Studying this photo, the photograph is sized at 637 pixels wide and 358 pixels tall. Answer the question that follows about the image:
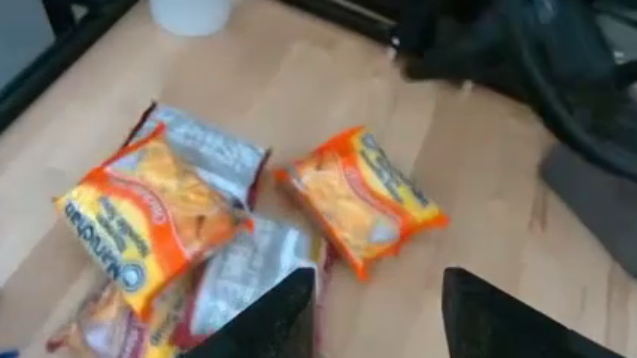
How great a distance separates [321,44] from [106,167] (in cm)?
32.2

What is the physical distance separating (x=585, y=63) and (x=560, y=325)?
0.17 metres

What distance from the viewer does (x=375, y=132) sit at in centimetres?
55.4

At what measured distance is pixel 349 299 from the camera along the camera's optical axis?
1.439 feet

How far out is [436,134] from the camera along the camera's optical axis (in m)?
0.57

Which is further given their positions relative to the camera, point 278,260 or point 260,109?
point 260,109

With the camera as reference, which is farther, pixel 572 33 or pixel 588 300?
pixel 588 300

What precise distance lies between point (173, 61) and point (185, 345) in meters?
0.33

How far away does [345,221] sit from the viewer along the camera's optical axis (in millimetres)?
439

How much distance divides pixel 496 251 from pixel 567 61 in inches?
12.53

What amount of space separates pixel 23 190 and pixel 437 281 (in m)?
0.40

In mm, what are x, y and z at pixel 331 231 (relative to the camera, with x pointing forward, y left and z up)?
(436, -12, -48)

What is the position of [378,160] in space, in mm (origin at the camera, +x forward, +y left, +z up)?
(480, -59, 18)

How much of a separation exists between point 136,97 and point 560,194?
0.48 metres

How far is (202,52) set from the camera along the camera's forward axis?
574 mm

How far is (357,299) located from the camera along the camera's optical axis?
44.0 centimetres

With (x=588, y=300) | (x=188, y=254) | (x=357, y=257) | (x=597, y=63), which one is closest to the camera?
(x=597, y=63)

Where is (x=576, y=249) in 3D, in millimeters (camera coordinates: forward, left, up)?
(513, -282, -77)

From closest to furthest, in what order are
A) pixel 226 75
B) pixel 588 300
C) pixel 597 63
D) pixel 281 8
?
1. pixel 597 63
2. pixel 588 300
3. pixel 226 75
4. pixel 281 8

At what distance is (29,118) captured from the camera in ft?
1.59

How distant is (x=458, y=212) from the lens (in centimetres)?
51.2

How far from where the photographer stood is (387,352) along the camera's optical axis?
417mm

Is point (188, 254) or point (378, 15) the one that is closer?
point (188, 254)
